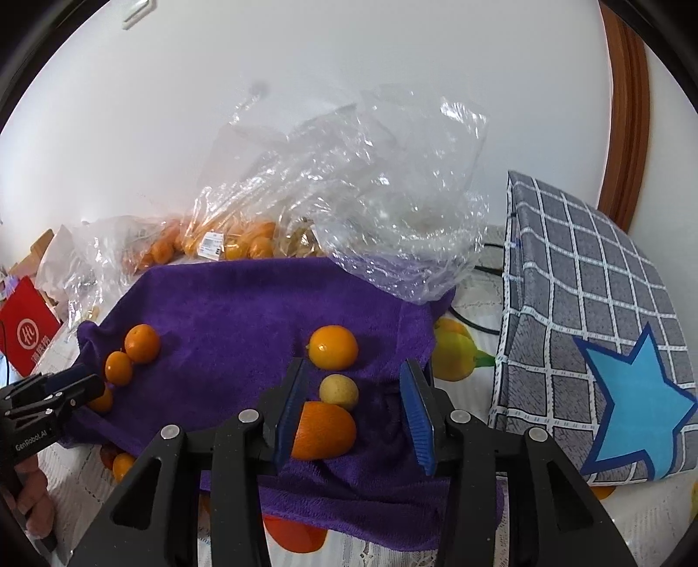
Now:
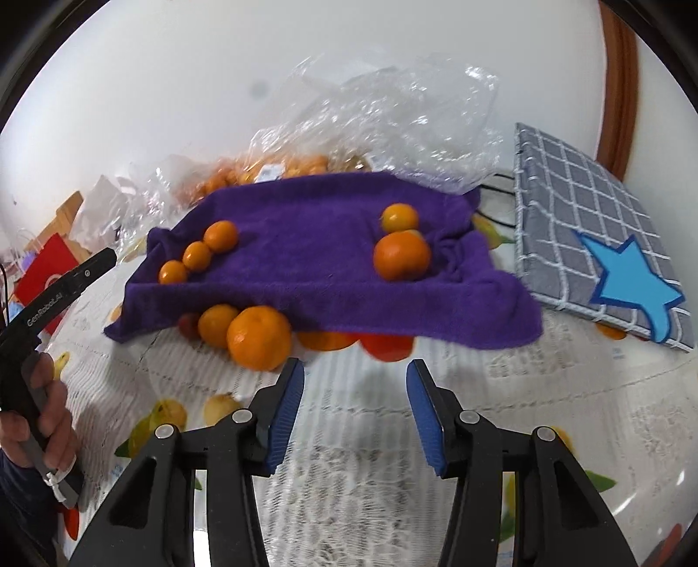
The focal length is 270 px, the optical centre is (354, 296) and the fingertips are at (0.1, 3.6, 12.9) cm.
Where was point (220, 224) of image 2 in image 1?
[140, 329]
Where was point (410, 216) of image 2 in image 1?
[345, 347]
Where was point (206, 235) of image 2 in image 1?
[126, 342]
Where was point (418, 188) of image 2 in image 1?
[369, 286]
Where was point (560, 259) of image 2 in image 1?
[551, 405]
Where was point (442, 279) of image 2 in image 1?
[370, 461]
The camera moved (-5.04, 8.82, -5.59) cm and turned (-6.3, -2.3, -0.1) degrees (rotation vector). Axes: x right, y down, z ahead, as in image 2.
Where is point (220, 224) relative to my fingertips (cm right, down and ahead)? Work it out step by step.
In image 1: (140, 329)
Lens distortion: too large to triangulate
Estimated depth ≈ 25.8 cm
Right of the camera ≈ -14.5 cm
Down from the camera ≈ -7.8 cm
From the fingertips = (right, down, depth) - fingertips = (-14.5, -7.8, 25.8) - (0.1, 3.6, 12.9) = (-14.6, -11.4, 12.9) cm
Between the fingers? no
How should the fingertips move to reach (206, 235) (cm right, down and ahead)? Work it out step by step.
In image 1: (126, 342)
Lens distortion: too large to triangulate
Estimated depth ≈ 25.4 cm
Right of the camera ≈ -15.9 cm
Down from the camera ≈ -6.6 cm
From the fingertips = (right, down, depth) - fingertips = (-15.9, -6.6, 25.4) - (0.1, 3.6, 12.9) = (-16.0, -10.2, 12.5) cm
Between the fingers? no
